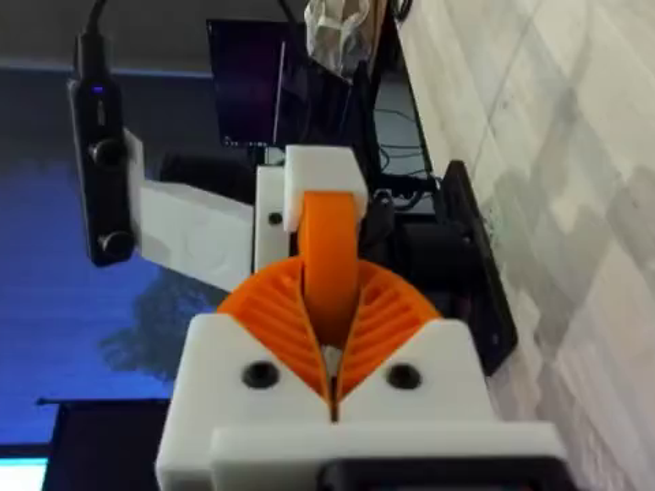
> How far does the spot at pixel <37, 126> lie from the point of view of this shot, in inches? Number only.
107.0
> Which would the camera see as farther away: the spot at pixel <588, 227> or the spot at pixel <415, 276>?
spot at pixel <415, 276>
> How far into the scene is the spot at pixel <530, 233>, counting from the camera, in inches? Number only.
14.3
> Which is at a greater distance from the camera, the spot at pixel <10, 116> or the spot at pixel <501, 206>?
spot at pixel <10, 116>
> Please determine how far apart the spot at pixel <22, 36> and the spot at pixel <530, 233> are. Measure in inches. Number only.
126.0
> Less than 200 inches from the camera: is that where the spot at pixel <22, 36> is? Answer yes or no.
Yes
